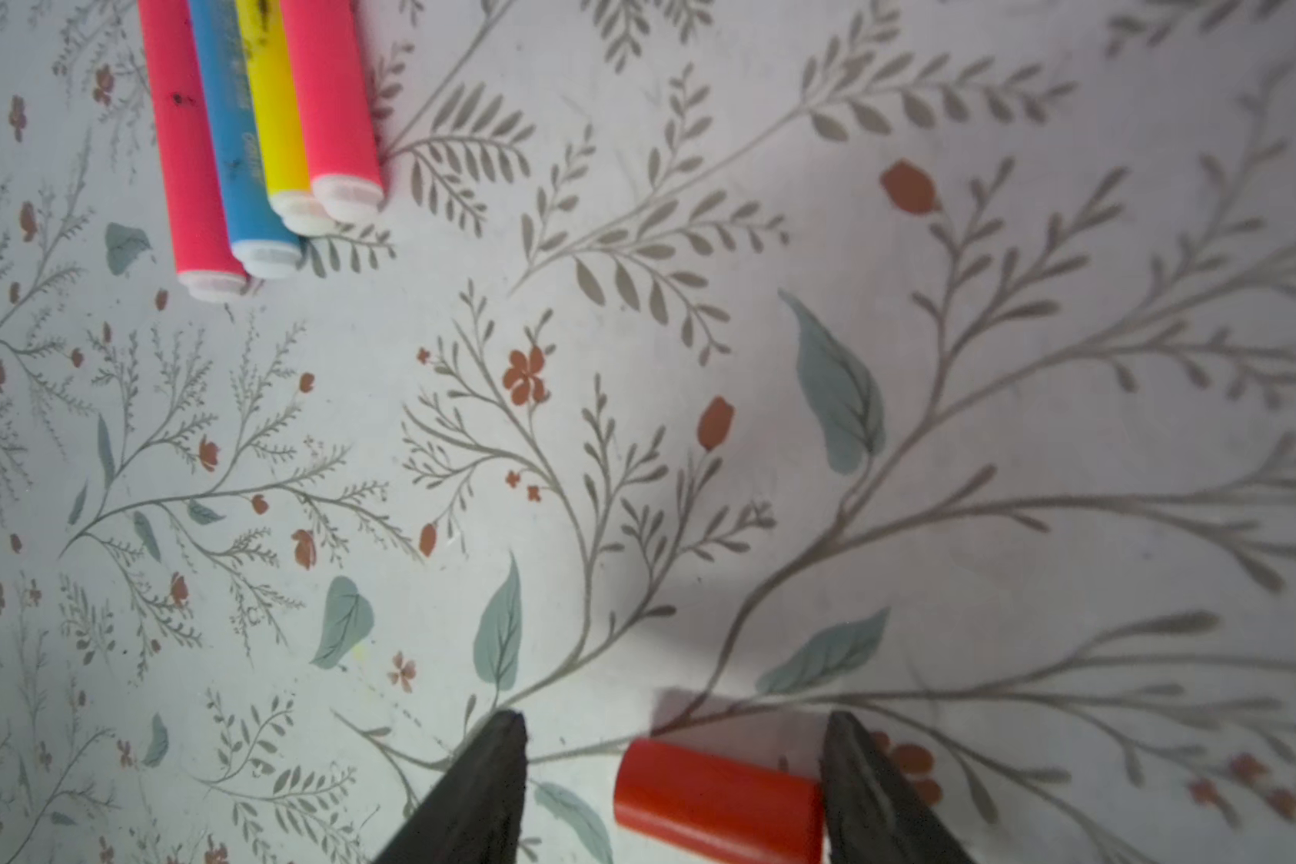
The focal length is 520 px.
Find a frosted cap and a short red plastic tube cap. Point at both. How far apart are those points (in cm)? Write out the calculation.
Frosted cap: at (353, 197), depth ≈ 12.8 cm
Short red plastic tube cap: at (737, 812), depth ≈ 9.4 cm
Gap in the image plane ≈ 15.2 cm
Depth gap = 12.8 - 9.4 = 3.4 cm
Total distance = sqrt(gap in the image plane^2 + depth gap^2) = sqrt(15.2^2 + 3.4^2) = 15.6 cm
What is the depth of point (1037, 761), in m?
0.08
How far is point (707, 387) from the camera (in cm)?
10.3
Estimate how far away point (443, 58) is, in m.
0.12
